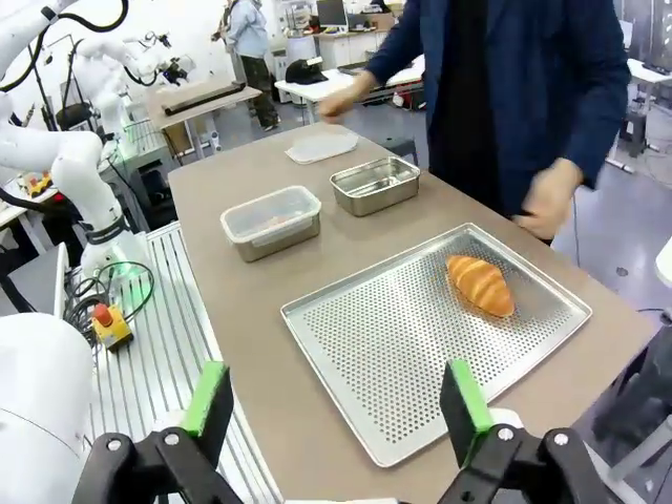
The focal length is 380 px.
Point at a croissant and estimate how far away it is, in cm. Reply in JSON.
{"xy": [481, 285], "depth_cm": 54.4}
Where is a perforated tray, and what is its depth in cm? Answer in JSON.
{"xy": [399, 356], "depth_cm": 51.5}
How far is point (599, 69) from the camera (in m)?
0.51
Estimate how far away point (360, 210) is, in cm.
78.2
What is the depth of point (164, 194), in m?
2.13
